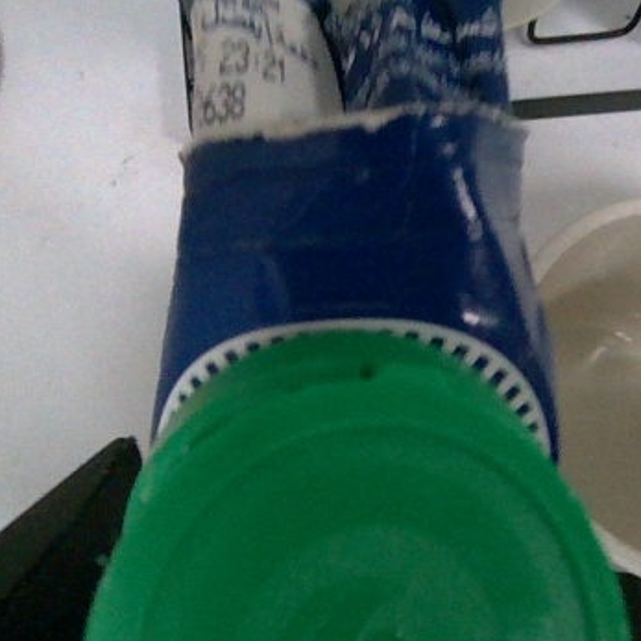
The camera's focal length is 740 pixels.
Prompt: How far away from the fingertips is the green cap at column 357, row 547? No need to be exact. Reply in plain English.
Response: That's about 2 inches.

